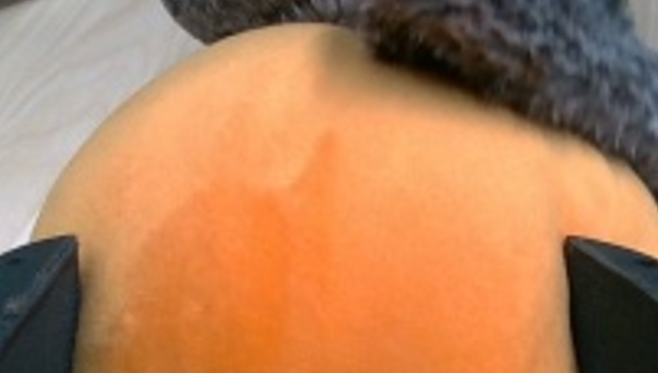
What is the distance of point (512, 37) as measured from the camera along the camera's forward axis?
11.4 centimetres

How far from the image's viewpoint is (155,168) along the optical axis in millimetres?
93

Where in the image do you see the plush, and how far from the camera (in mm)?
[332,273], 83 mm

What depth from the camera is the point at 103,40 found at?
0.271 m

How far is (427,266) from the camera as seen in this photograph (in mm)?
85

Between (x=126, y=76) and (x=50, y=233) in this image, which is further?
(x=126, y=76)

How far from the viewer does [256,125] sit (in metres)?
0.094

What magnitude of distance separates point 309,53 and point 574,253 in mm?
45

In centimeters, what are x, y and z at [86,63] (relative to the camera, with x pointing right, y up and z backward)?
(-9.1, 4.6, -26.2)

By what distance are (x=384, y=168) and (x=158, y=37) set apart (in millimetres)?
206

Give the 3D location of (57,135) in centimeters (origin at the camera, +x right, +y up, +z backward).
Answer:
(-9.3, 1.7, -23.6)

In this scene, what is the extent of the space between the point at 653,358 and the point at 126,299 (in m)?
0.061

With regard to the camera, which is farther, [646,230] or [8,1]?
[8,1]

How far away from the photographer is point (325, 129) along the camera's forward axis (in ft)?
0.303

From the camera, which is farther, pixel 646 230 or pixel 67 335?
pixel 646 230

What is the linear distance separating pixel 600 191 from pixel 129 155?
7.5 cm

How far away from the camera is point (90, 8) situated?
28.4 cm

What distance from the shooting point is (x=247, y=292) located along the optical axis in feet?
0.271
